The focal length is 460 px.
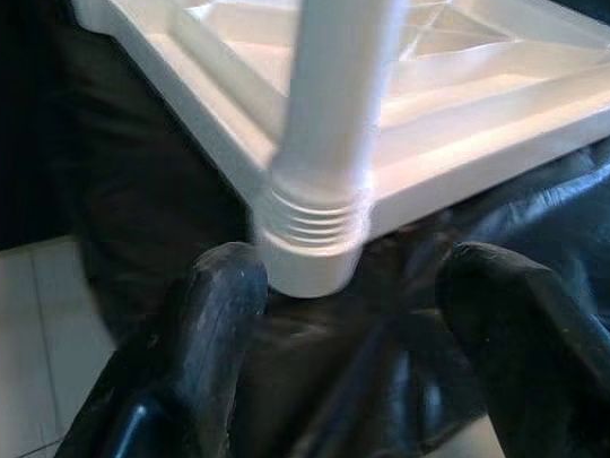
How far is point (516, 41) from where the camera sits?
40.3cm

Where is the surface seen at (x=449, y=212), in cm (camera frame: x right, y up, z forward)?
(8.1, 0.9, 25.7)

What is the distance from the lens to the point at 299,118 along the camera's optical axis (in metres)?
0.156

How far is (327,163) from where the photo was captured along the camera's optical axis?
16.3 centimetres

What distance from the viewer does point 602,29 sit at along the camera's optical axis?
406 mm

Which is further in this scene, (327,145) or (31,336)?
(31,336)

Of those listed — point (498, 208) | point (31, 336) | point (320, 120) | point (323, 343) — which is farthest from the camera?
point (31, 336)

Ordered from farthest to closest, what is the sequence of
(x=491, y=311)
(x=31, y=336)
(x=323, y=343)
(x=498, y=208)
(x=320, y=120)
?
(x=31, y=336), (x=498, y=208), (x=323, y=343), (x=320, y=120), (x=491, y=311)

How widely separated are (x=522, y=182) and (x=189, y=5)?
28.1 centimetres

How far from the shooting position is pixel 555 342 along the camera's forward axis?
0.065 metres

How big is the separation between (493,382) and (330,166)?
0.100 meters

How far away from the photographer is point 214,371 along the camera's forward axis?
0.232 feet

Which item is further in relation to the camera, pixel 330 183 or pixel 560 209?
pixel 560 209

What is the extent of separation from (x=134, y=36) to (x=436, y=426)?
1.019 feet

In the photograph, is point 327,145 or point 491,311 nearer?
point 491,311

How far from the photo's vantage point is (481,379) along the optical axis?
3.36 inches

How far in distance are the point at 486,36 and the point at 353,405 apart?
1.199ft

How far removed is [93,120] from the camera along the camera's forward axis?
0.303 meters

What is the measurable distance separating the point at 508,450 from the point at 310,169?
11.2 centimetres

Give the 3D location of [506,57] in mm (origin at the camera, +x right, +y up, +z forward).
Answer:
(168, 143, 376)

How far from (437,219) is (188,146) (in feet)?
0.501

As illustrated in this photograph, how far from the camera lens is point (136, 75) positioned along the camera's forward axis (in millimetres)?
333

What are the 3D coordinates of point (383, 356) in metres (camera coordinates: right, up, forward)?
(0.034, -0.055, 0.198)
